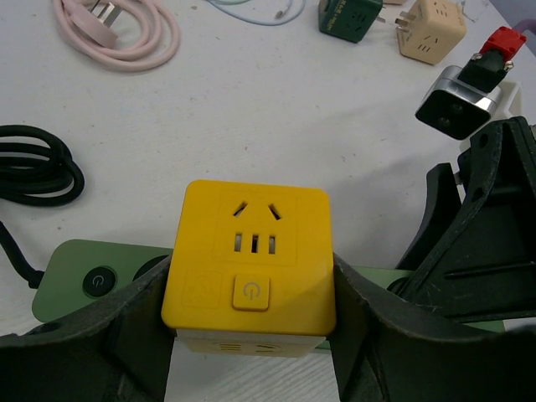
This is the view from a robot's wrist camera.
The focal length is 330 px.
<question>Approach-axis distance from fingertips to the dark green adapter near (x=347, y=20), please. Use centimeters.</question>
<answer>33.4</answer>
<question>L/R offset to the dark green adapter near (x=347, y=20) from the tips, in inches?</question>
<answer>3.8 to the right</answer>
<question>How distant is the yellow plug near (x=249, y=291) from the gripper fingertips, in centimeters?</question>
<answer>4.1</answer>
